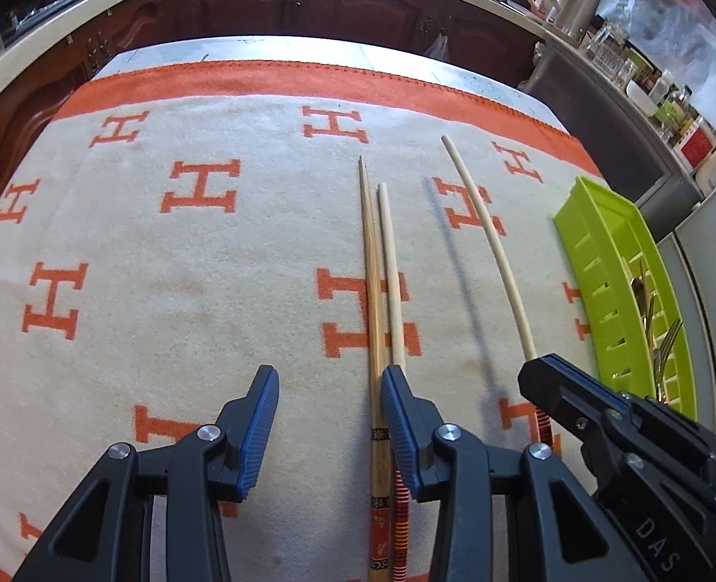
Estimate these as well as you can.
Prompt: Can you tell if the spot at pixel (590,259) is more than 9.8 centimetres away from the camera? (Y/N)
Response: Y

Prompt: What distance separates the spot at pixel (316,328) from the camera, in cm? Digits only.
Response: 14.1

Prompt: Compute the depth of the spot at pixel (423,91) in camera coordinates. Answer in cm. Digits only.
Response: 26.8

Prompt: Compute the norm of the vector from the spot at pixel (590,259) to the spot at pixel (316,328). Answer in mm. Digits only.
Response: 201

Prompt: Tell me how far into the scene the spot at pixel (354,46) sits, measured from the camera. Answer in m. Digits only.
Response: 0.309

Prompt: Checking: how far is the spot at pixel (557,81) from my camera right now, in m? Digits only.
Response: 0.635

